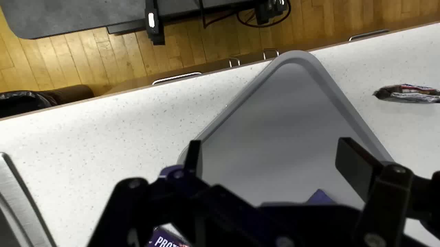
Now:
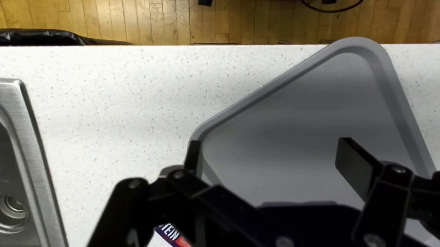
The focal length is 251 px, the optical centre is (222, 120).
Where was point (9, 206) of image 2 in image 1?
out of view
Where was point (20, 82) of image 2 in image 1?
[4, 154]
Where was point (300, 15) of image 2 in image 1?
[241, 26]
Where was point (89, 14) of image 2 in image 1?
[35, 65]
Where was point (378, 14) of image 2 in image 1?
[307, 13]
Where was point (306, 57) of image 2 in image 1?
[256, 74]
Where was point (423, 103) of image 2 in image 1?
[354, 89]
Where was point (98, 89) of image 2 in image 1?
[82, 142]
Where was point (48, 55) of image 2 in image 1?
[28, 123]
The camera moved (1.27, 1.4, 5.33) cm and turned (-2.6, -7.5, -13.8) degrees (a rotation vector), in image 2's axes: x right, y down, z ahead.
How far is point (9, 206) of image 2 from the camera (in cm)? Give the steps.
In image 1: out of view, so can't triangulate
Depth: about 42.4 cm
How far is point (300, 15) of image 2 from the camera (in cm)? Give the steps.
In image 1: (241, 26)
Lens distortion: small
Without the rotation = (241, 26) rotated by (2.6, 7.5, 13.8) degrees = (299, 22)
Shift in y = 22 - 15 = 7 px, too small to triangulate
Depth: about 116.8 cm
